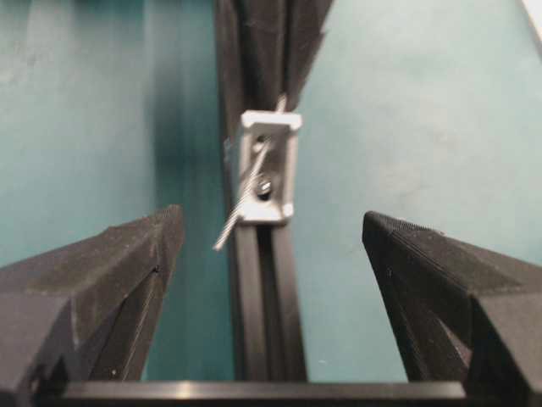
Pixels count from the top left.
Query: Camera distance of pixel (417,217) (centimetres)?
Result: 24.9 centimetres
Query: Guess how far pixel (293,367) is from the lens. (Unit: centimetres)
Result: 16.3 centimetres
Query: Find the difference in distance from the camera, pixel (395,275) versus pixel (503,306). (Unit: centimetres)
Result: 5.0 centimetres
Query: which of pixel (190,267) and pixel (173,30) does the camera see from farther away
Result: pixel (173,30)
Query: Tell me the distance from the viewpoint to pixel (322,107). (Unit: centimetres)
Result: 27.2 centimetres
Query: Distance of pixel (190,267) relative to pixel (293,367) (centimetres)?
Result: 6.5 centimetres
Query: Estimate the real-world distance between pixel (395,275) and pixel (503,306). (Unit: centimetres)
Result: 5.0 centimetres
